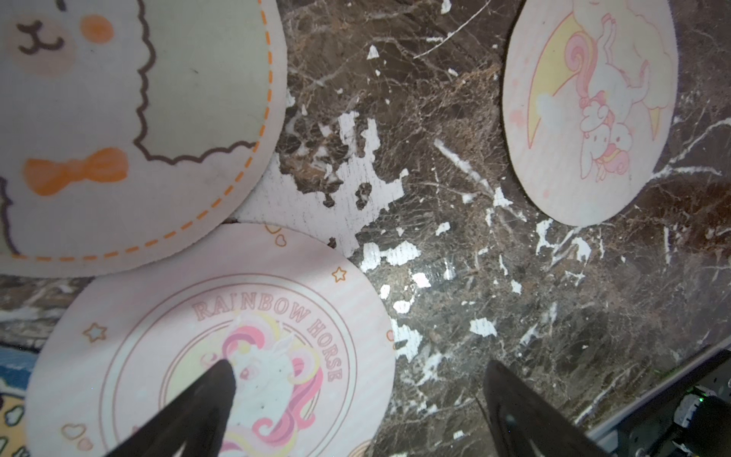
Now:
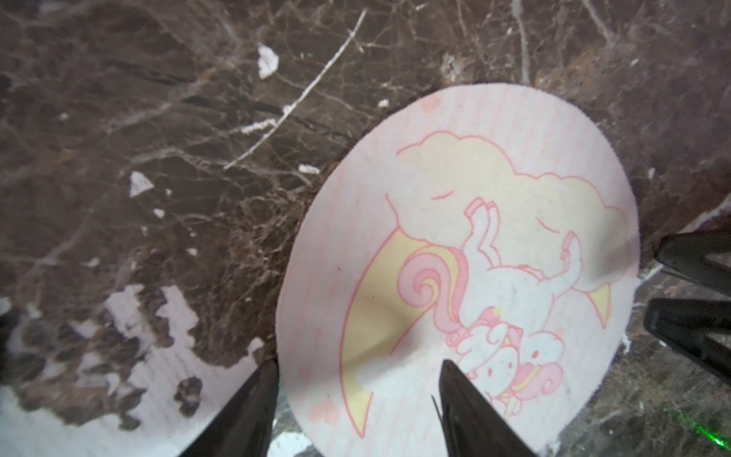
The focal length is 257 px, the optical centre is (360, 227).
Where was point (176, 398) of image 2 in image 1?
[356, 194]
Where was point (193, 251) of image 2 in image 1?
[388, 102]
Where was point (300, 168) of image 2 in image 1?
[449, 70]
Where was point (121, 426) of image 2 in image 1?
[324, 202]
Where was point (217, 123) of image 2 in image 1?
[416, 31]
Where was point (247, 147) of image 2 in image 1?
[426, 49]
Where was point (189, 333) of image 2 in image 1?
[373, 152]
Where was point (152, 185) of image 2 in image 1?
[378, 56]
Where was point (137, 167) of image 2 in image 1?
[374, 43]
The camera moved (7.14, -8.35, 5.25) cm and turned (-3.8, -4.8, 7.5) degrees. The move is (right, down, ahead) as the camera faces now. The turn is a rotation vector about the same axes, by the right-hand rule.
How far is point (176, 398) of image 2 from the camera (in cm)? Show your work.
Same point in image 1: (356, 194)
Lens distortion: small, but non-square pixels can throw off triangulation
Depth by eye ≈ 9.0 cm
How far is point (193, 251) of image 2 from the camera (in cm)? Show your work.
Same point in image 1: (388, 102)
Lens distortion: small, but non-square pixels can throw off triangulation
Depth by eye ≈ 8.3 cm
